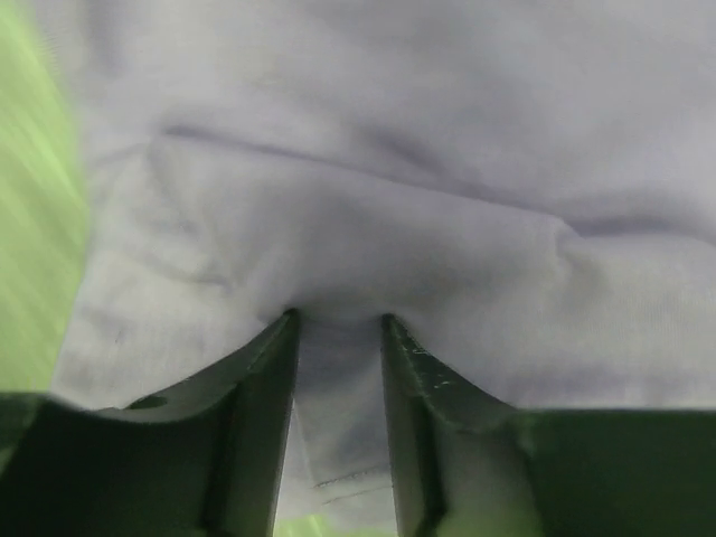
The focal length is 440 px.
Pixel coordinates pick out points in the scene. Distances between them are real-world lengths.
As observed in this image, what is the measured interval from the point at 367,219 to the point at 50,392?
5.25 inches

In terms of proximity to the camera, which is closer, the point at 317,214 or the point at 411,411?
the point at 411,411

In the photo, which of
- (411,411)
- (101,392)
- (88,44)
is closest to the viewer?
(411,411)

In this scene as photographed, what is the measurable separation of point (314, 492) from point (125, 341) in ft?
0.285

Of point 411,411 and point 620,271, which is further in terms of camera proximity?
point 620,271

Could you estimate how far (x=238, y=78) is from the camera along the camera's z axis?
0.441ft

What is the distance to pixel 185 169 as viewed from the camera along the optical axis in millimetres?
141

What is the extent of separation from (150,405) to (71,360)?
4.44 inches

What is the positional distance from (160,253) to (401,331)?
8.6 centimetres

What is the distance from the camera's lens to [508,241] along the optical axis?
0.147 m

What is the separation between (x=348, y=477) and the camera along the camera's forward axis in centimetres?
15.5

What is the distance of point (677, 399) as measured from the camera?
0.147 meters

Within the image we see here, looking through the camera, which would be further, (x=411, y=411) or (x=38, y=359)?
(x=38, y=359)

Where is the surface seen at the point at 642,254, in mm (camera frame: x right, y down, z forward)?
(98, -6, 148)

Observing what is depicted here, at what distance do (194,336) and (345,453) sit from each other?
0.222 ft

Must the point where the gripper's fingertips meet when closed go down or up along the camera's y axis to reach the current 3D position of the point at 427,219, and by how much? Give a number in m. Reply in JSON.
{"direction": "up", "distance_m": 0.035}

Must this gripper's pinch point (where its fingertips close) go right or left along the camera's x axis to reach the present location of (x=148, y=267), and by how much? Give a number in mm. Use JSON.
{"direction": "left", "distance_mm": 66}

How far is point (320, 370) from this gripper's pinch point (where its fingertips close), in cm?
1.8

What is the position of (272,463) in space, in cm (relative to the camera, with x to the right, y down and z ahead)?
(-1.8, 4.2, 9.4)

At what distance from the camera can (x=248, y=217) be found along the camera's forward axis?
0.144 metres

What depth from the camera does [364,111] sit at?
0.449 ft

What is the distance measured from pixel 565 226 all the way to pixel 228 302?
0.389 ft

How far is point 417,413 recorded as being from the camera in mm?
69

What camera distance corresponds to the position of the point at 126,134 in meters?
0.140

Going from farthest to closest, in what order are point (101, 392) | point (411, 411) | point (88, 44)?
point (101, 392), point (88, 44), point (411, 411)

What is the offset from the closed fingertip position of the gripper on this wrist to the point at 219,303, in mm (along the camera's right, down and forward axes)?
(-42, -6, 5)

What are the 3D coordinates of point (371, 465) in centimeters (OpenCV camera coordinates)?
(0.6, 6.9, 15.4)
